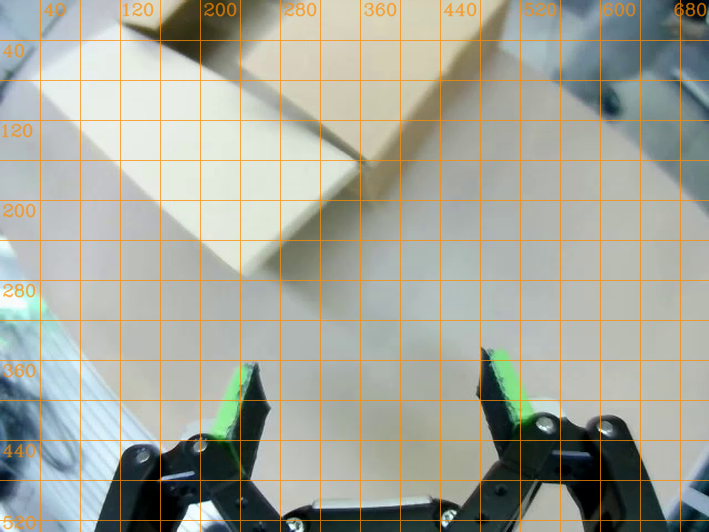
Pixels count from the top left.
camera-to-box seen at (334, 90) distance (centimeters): 29.0
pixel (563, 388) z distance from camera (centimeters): 34.8
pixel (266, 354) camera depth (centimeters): 39.3
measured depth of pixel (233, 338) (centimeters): 39.9
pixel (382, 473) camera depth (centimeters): 36.4
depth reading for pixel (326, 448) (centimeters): 37.5
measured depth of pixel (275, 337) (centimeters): 39.3
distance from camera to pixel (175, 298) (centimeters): 41.3
